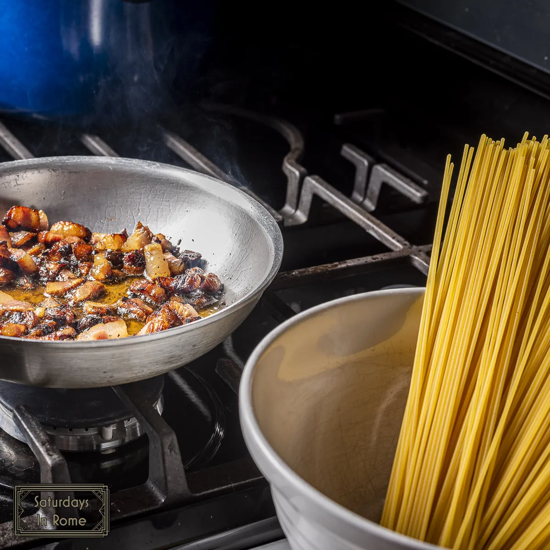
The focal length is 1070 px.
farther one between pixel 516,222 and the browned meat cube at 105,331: the browned meat cube at 105,331
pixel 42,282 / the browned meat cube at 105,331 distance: 0.118 m
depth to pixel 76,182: 0.908 m
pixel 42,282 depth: 0.846 m
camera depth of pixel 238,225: 0.868 m
